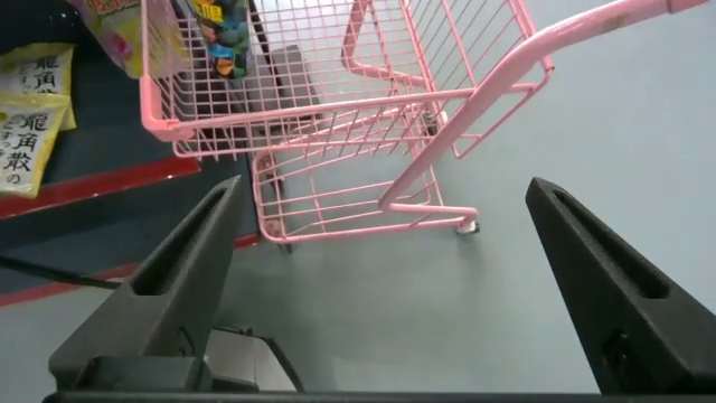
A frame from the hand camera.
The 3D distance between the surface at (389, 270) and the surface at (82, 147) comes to 79 centimetres.
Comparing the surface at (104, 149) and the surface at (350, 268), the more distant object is the surface at (350, 268).
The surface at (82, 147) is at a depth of 65 centimetres.
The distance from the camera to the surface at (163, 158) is 64 centimetres.
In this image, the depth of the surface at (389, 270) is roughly 109 centimetres.
